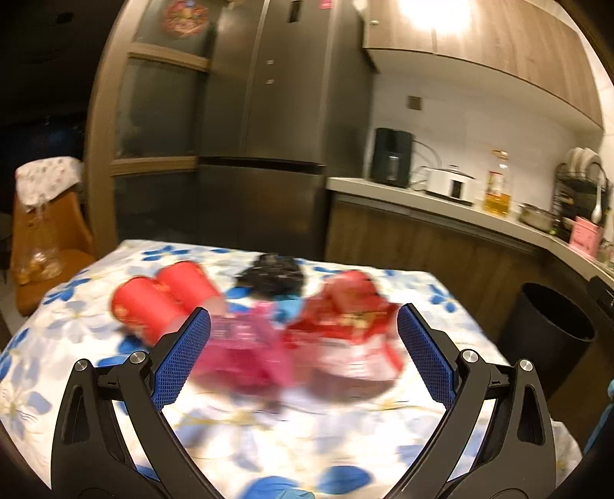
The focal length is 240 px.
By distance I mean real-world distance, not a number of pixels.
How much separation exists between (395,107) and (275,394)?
1525mm

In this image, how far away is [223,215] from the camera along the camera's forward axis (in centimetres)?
110.2

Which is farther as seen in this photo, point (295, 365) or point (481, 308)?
point (481, 308)

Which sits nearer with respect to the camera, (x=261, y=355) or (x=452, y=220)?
(x=261, y=355)

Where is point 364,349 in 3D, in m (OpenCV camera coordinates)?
(0.050, 0.088, 0.178)

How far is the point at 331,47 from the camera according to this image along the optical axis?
2.144ft

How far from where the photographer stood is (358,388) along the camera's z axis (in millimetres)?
200

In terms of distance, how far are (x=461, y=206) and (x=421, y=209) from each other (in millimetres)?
162

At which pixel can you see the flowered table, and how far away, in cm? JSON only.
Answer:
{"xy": [268, 434], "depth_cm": 14.3}

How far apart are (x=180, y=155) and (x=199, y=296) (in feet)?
3.895

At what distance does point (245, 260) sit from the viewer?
1.508 feet

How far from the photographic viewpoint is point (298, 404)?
0.177 meters

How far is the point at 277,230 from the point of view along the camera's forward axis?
971mm

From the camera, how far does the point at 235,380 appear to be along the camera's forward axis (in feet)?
0.627

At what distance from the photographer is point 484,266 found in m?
0.714

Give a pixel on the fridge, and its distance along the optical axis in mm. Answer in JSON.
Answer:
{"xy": [264, 116], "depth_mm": 856}

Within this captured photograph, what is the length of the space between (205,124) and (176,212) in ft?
1.674

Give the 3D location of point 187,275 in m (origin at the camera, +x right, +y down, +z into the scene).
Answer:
(-0.145, 0.038, 0.264)
